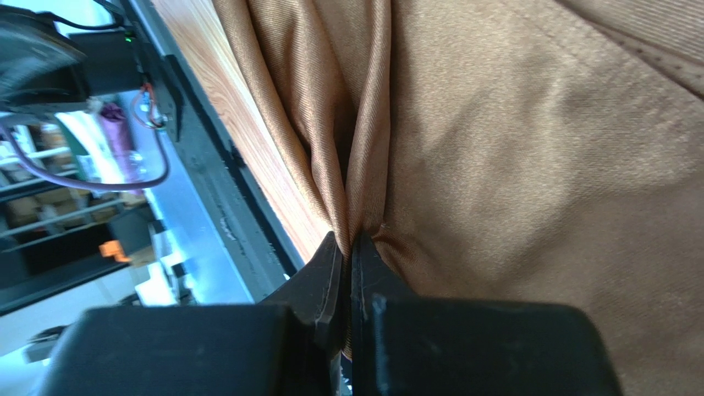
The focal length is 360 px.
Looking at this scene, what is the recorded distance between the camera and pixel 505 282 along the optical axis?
0.122 metres

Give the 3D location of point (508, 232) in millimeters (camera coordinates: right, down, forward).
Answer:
(52, 12, 115)

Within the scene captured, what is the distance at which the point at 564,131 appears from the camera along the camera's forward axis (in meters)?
0.092

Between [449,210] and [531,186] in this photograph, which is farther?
[449,210]

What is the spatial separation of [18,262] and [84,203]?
829mm

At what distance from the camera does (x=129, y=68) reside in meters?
0.373

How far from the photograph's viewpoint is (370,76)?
129 mm

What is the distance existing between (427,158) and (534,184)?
40 millimetres

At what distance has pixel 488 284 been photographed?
12.8 cm

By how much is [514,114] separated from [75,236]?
4.974 meters

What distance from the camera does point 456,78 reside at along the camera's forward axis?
112 mm

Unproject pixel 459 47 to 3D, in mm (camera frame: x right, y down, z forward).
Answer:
(34, -46, 108)

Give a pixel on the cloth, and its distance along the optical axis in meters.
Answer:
[512, 148], 0.105 meters

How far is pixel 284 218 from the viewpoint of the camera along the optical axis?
0.837ft

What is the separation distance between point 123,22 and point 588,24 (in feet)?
1.532

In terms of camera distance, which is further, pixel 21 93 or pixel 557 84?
pixel 21 93

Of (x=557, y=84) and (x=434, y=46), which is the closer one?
(x=557, y=84)

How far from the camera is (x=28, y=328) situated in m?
3.338
